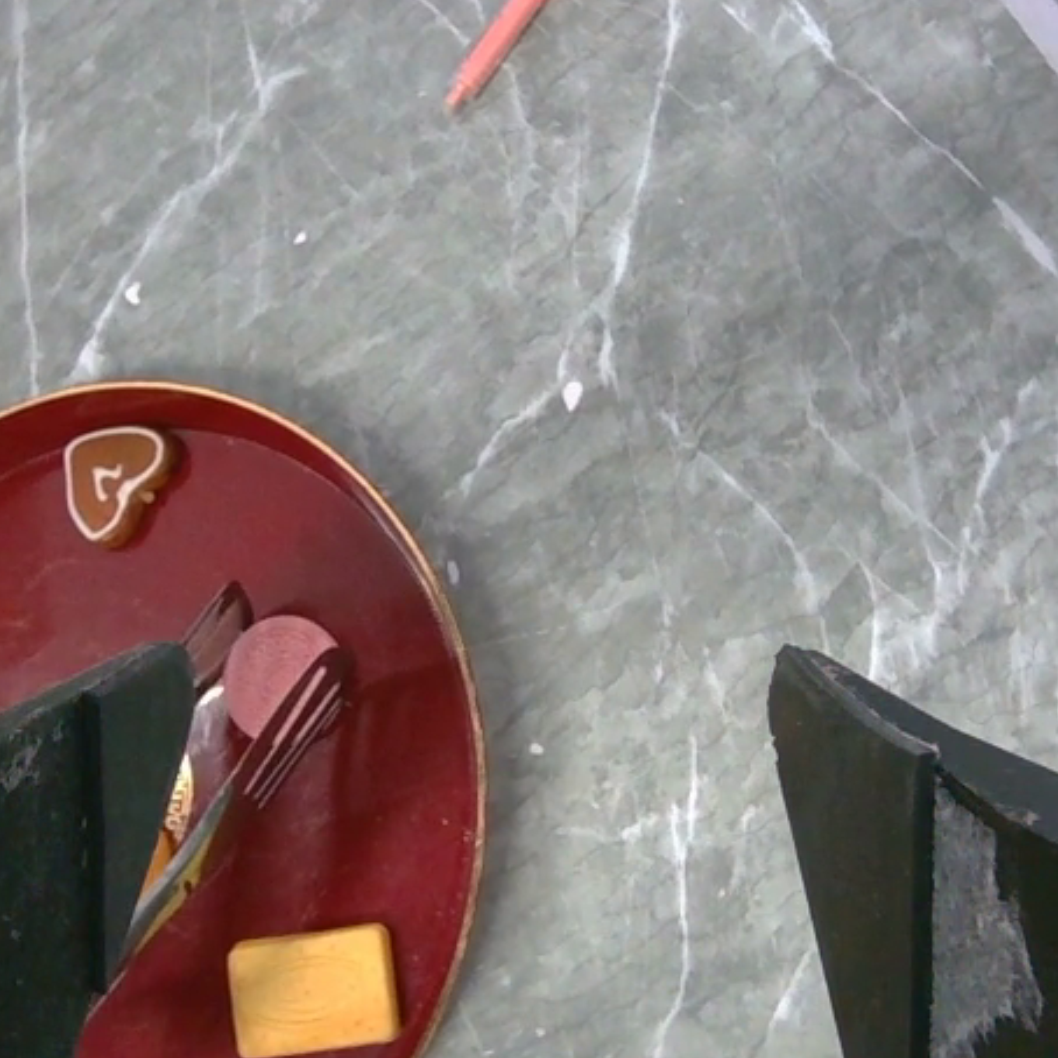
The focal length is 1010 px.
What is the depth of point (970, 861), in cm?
8.4
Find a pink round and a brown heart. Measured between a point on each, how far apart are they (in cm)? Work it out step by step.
Pink round: pixel (276, 669), depth ~ 35.4 cm
Brown heart: pixel (117, 483), depth ~ 38.3 cm
Gap in the image plane ~ 9.5 cm
Depth gap = 38.3 - 35.4 = 2.9 cm
Distance = sqrt(gap in the image plane**2 + depth gap**2) = sqrt(9.5**2 + 2.9**2) = 9.9 cm
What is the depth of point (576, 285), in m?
0.367
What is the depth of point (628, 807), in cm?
32.3
